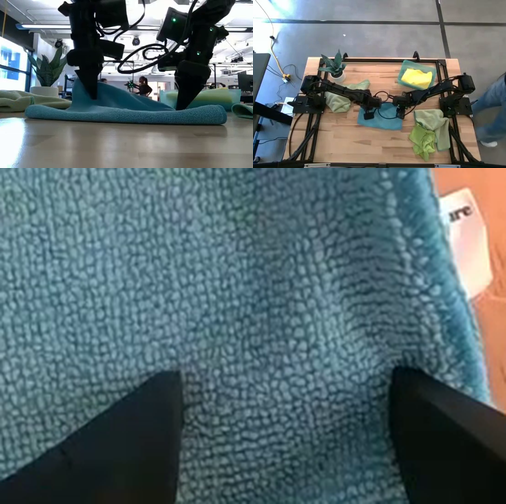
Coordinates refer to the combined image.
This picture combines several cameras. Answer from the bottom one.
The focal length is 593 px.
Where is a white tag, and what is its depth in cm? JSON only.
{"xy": [466, 238], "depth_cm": 10.8}
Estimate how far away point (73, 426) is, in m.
0.108
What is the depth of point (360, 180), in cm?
10.1
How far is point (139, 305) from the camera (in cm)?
10.8
